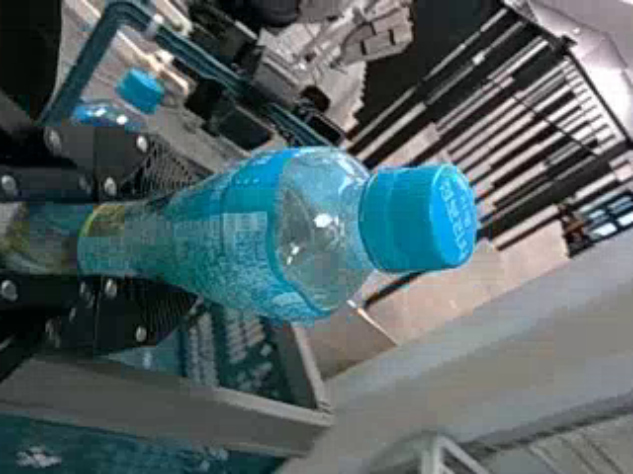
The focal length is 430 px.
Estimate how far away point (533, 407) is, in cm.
29.1
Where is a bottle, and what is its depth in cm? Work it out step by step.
Location: (271, 239)
Opposite edges: (276, 153), (276, 316)
Apparent span = 316 - 153 = 163 px
Real span ~ 4.8 cm
Distance from the camera = focal length * real span / apparent span = 430 * 4.8 / 163 = 12.7 cm
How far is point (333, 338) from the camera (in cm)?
126.6
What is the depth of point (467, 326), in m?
0.288
